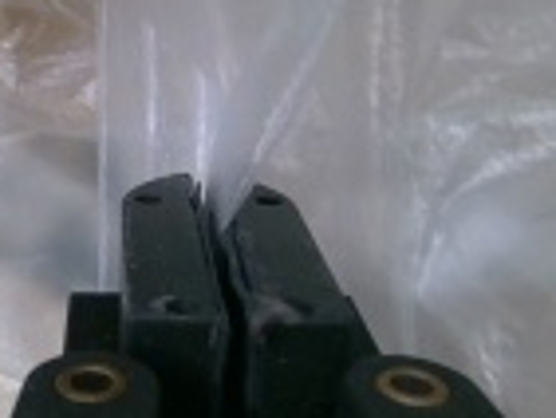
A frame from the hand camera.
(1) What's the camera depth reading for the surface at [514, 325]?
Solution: Roughly 0.127 m.
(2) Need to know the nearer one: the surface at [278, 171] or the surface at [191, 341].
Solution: The surface at [191, 341].
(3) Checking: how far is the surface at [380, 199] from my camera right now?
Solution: Roughly 0.134 m.
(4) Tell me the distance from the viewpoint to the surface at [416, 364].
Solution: 0.075 m, roughly.
